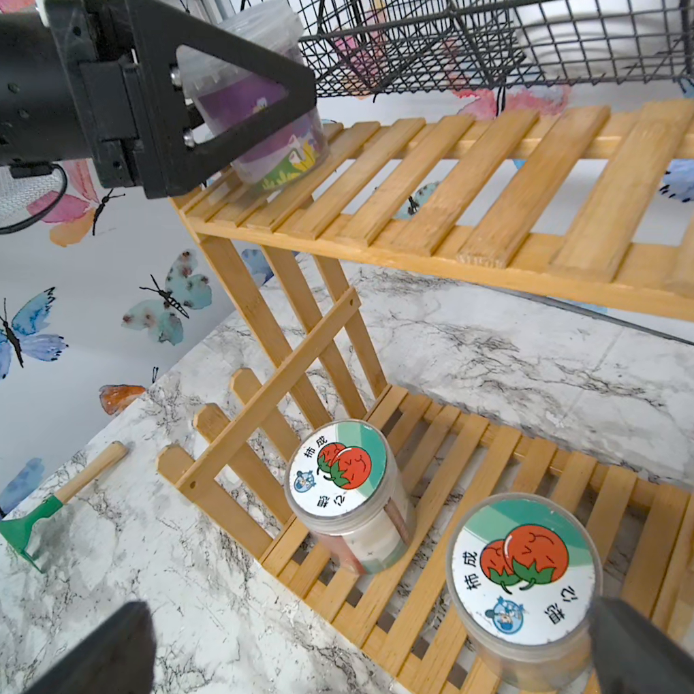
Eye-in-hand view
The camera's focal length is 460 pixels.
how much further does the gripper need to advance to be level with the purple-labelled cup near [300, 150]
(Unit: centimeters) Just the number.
19.8

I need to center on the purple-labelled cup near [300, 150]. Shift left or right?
left

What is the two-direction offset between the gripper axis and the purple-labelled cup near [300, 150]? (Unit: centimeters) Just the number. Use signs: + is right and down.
(-3.3, -7.7)

